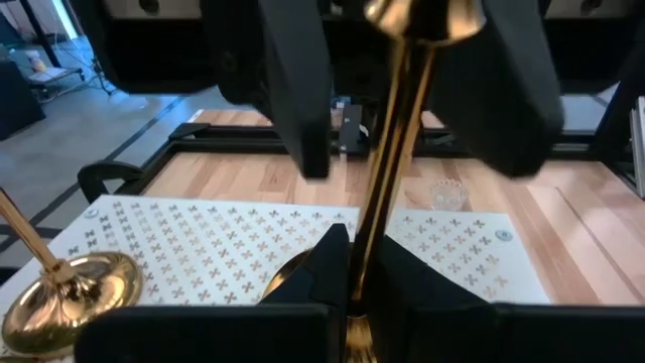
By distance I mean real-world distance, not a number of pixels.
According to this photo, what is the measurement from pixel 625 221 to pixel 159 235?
1.835 feet

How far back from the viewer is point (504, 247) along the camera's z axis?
0.711 feet

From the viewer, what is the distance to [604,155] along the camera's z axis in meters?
0.54

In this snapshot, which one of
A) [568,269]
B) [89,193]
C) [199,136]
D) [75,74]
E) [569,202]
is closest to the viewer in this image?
[568,269]

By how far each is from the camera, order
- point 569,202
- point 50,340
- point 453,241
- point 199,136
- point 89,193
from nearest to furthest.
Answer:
point 50,340 < point 453,241 < point 569,202 < point 89,193 < point 199,136

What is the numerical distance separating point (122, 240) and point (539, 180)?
563 mm

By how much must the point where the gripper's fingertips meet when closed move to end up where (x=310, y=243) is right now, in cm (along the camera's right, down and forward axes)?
(-2.0, 2.2, 12.0)

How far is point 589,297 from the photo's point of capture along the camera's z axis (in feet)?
1.12

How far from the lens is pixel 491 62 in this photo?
6.3 centimetres

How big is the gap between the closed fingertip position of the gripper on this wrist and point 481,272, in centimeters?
13.3

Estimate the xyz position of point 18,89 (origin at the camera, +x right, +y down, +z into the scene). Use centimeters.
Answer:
(-260.2, -81.1, 274.7)

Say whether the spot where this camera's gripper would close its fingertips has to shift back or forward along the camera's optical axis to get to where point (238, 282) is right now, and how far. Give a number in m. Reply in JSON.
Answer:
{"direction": "forward", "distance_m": 0.095}

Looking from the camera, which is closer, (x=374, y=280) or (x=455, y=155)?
(x=374, y=280)

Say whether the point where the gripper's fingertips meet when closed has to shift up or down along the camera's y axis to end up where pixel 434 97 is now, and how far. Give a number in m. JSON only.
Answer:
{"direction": "up", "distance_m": 0.042}

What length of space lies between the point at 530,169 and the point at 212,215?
0.24 meters

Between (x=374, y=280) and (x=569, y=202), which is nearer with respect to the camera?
(x=374, y=280)

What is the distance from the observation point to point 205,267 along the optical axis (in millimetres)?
216

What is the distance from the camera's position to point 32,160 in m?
2.37

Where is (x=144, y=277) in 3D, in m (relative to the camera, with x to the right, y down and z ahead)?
(-0.117, 0.061, 0.211)

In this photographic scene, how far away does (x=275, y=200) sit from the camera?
49.5 cm

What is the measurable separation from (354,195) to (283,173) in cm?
13.4

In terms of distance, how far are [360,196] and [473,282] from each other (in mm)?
300

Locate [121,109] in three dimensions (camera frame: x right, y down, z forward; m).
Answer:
(-1.946, -0.720, 3.095)

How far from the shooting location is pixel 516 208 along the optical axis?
461mm

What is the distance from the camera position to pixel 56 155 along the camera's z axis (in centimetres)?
241.6

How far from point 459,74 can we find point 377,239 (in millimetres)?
42

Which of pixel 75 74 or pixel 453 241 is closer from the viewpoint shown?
pixel 453 241
